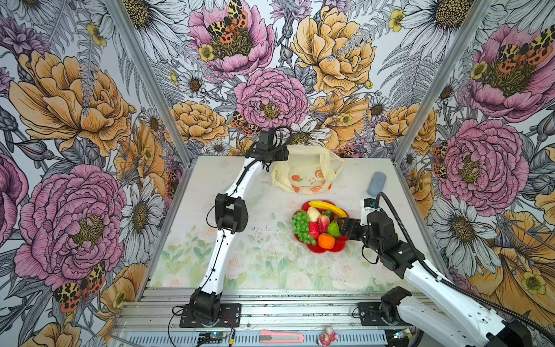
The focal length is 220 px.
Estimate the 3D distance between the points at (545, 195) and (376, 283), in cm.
54.5
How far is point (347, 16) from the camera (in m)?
0.771
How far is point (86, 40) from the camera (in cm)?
62.9
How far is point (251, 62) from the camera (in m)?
0.879
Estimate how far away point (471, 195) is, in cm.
79.1
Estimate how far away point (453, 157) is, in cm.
87.4
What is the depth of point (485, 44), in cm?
73.4
